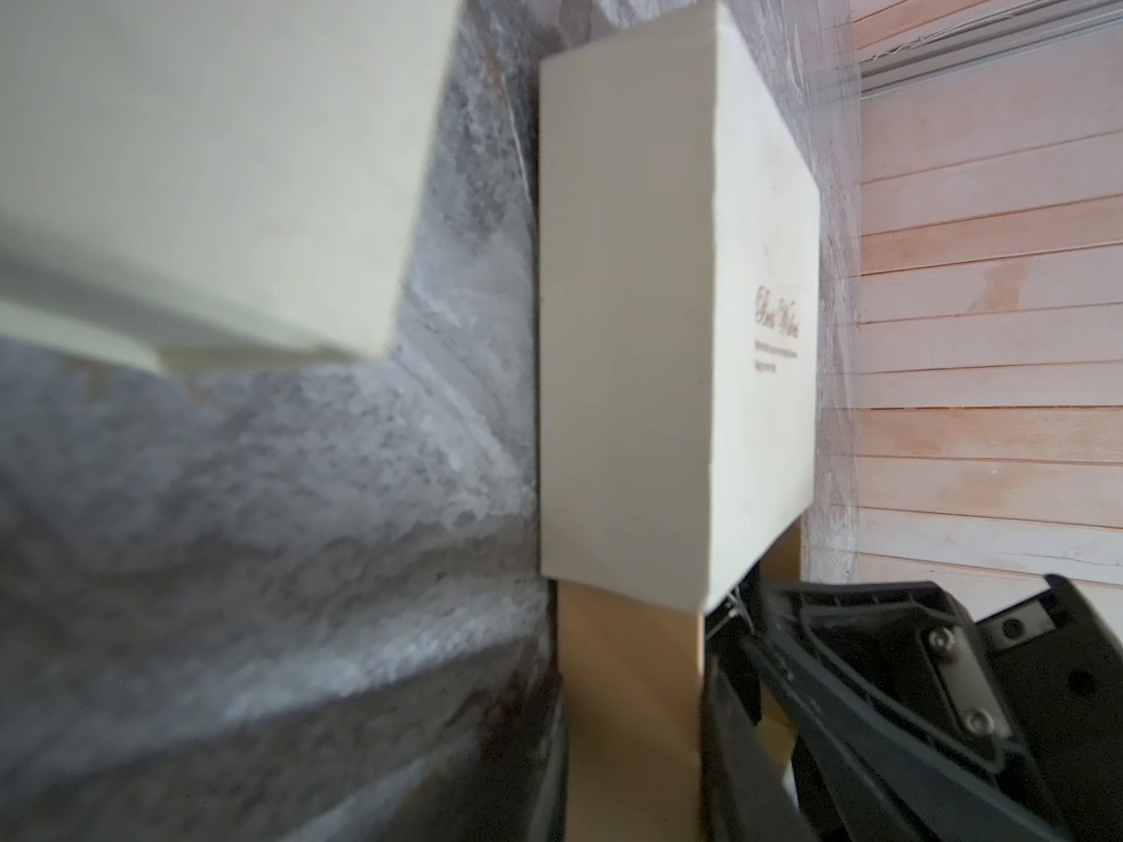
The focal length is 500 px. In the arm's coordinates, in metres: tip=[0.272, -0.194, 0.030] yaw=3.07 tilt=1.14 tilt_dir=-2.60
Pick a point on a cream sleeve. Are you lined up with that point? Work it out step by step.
Cream sleeve: pixel (628, 299)
Where the gripper would land if lowered straight down: (560, 670)
Error right in the picture: about -0.014 m (as if seen from straight overhead; perspective puts the point's pixel right of the landing spot)
Error up in the picture: about 0.067 m
Picture right, in the arm's axes = (cos(yaw), sin(yaw)) = (cos(3.07), sin(3.07)) = (-0.997, 0.072)
Picture up, in the arm's axes = (-sin(yaw), cos(yaw)) = (-0.072, -0.997)
Move = error right * picture right + error up * picture up = -0.014 * (-0.997, 0.072) + 0.067 * (-0.072, -0.997) = (0.009, -0.068) m
New position = tip + move = (0.272, -0.194) + (0.009, -0.068) = (0.281, -0.262) m
Distance to move = sqrt(0.009^2 + (-0.068)^2) = 0.069 m
Lined up (within 0.02 m)? 0.069 >= 0.02, so no
